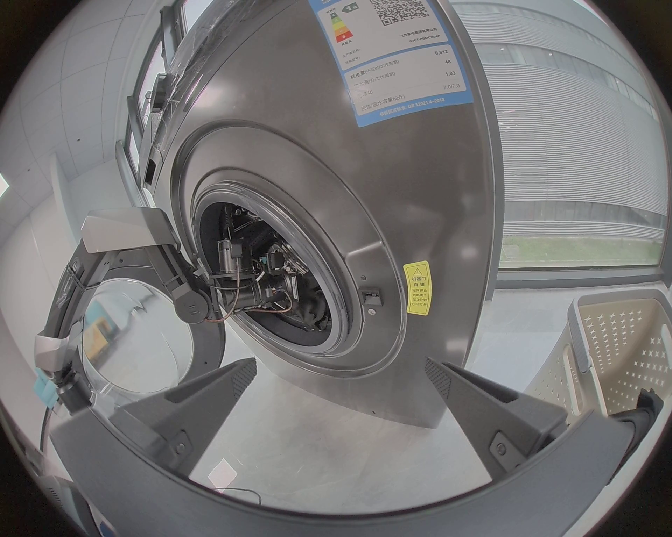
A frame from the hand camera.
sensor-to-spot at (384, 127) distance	8.6 cm
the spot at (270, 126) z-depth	11.2 cm
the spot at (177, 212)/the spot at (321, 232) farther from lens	the spot at (177, 212)
